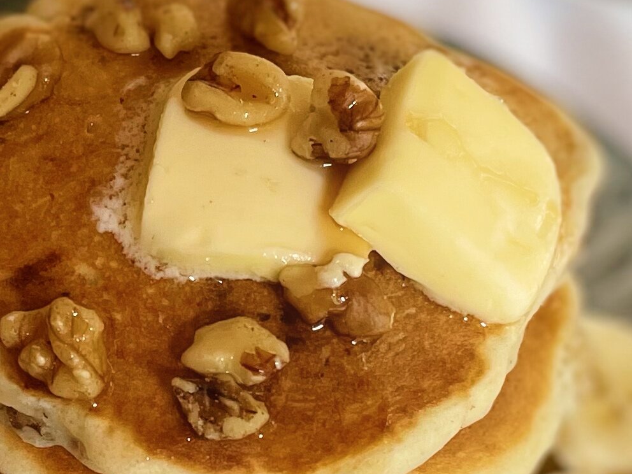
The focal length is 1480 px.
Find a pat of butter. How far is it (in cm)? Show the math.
Location: (457, 192)
Edges: (400, 71), (514, 318)
Apparent span = √((514 − 400)² + (318 − 71)²) = 272 px
True span ≈ 3.2 cm
Distance from the camera = focal length × true span ÷ apparent span = 1480 × 3.2 ÷ 272 = 17.4 cm
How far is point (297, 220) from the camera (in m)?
0.17
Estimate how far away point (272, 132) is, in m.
0.17
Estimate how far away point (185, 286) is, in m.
0.17
